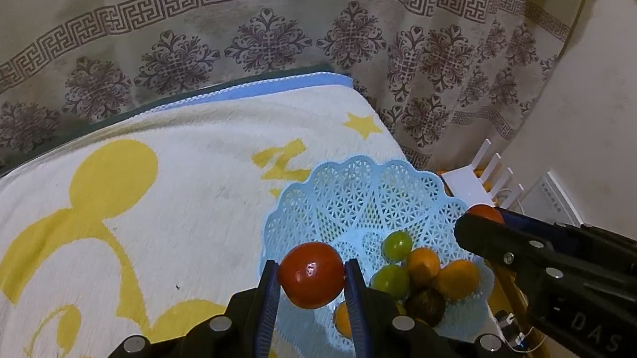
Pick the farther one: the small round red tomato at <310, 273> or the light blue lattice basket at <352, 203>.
the light blue lattice basket
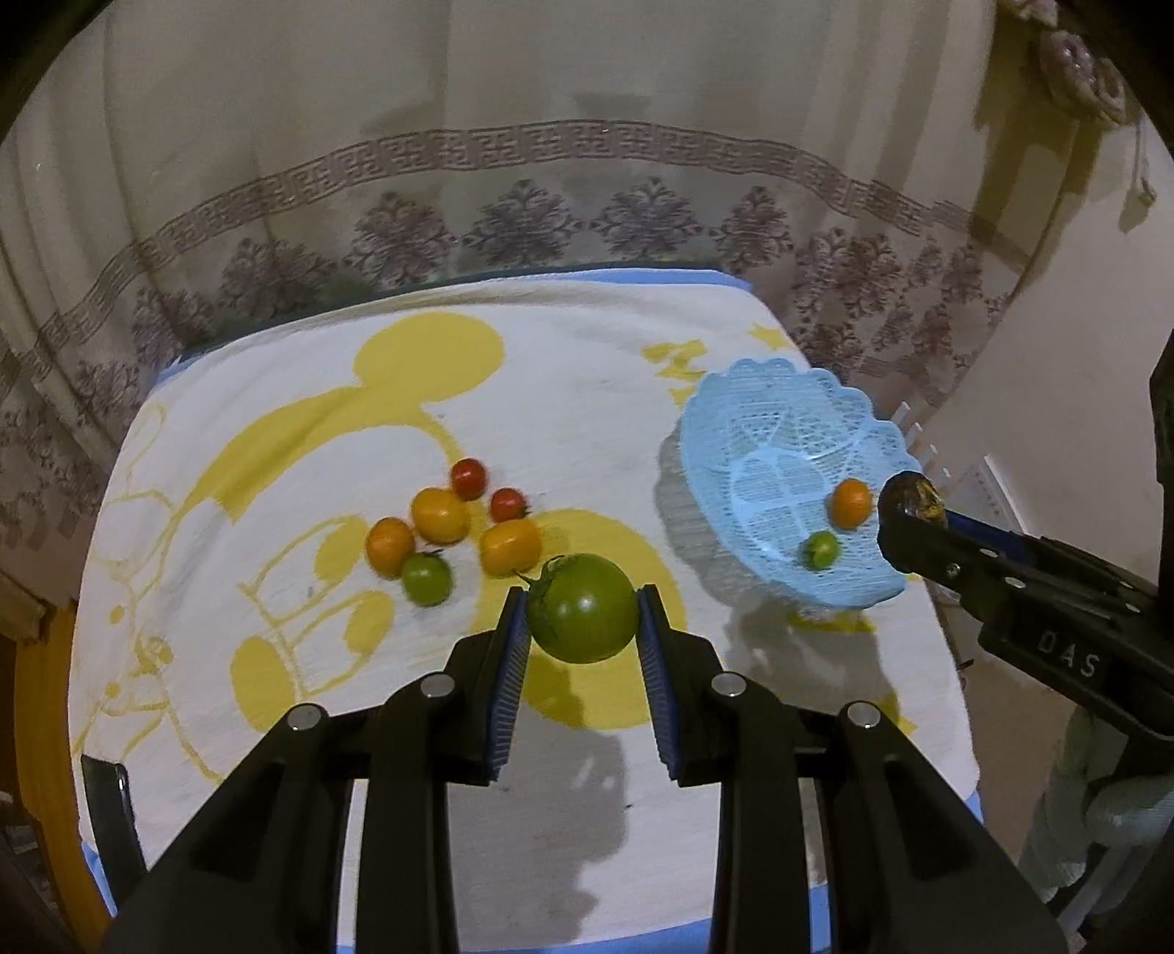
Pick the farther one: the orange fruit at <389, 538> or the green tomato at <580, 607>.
the orange fruit
